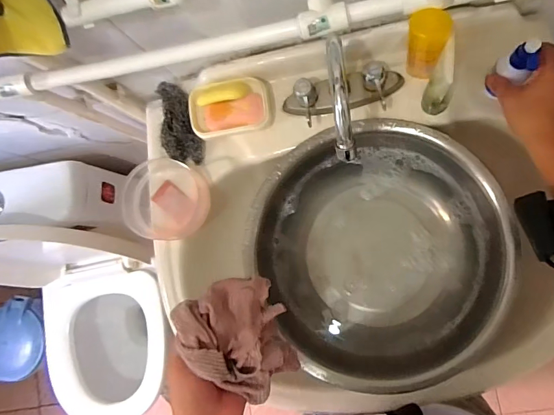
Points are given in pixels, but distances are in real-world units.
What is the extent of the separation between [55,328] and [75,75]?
837 mm

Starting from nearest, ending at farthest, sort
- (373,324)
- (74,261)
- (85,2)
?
1. (85,2)
2. (373,324)
3. (74,261)

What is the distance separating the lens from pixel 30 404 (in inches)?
63.06

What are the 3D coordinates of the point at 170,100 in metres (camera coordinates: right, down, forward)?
(-0.158, -0.162, 0.625)

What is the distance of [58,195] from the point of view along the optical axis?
85.2cm

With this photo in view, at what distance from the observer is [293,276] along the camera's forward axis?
638 mm

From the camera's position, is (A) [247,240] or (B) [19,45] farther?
(A) [247,240]

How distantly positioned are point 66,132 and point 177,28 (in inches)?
16.16

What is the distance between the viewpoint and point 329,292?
0.661 metres

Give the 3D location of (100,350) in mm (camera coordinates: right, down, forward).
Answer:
(-525, 431, 1270)

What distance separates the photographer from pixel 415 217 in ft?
2.057

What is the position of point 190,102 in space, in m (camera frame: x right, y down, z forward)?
(-0.129, -0.159, 0.626)

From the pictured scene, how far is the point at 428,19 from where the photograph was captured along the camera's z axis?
426 mm

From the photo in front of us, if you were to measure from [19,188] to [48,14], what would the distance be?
1.757 feet

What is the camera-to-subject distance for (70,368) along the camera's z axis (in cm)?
114.7

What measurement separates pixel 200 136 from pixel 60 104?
199 mm

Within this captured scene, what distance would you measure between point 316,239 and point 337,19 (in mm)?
351

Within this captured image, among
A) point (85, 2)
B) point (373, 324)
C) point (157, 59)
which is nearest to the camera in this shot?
point (85, 2)

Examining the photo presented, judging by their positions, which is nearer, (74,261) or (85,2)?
(85,2)

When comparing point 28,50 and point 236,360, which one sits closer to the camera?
point 236,360

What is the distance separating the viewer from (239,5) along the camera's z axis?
1.647 feet

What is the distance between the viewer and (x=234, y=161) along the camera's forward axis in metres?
0.646

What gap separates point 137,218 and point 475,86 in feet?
1.828
